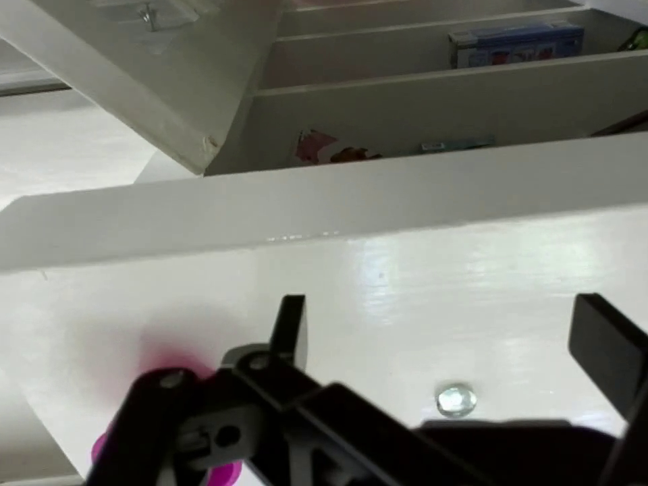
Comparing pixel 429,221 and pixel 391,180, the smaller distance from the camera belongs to pixel 429,221.
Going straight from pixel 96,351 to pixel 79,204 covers 0.067 m.
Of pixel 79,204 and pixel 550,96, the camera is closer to pixel 79,204.
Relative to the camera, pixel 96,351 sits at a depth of 0.216 m.
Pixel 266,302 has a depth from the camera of 0.203 m.
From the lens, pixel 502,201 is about 0.191 m away.
